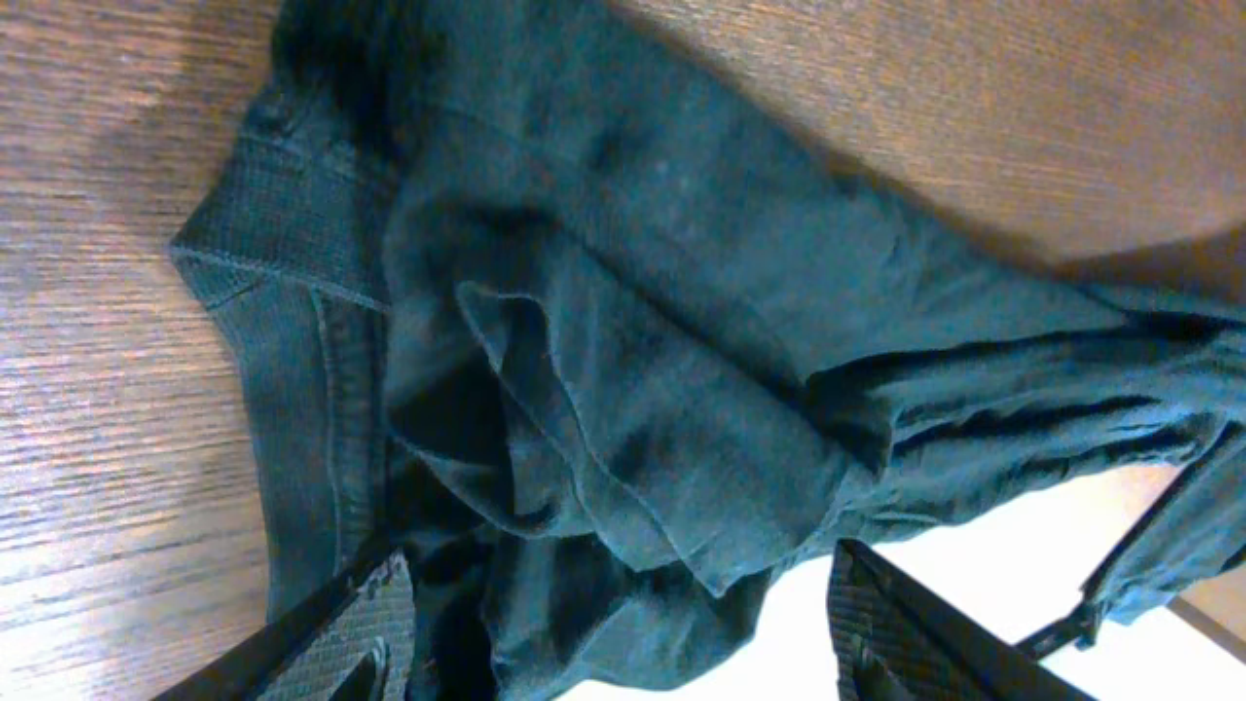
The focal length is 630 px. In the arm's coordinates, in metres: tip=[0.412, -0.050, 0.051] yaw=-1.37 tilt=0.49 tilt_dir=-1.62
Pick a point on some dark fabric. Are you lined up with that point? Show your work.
Dark fabric: at (633, 361)
Going straight down, the gripper lands at: (543, 449)
Error right in the image ≈ 0.024 m
Error up in the image ≈ 0.007 m
Image right, in the arm's axes = (cos(yaw), sin(yaw)) = (cos(-1.37), sin(-1.37)) = (0.199, -0.980)
Image up, in the arm's axes = (-sin(yaw), cos(yaw)) = (0.980, 0.199)
Move = error right * image right + error up * image up = 0.024 * (0.199, -0.980) + 0.007 * (0.980, 0.199) = (0.012, -0.022) m
Target = tip + move = (0.412, -0.050) + (0.012, -0.022) = (0.424, -0.072) m
Length of the move = sqrt(0.012^2 + (-0.022)^2) = 0.025 m
Lined up (within 0.02 m)? 0.025 >= 0.02, so no
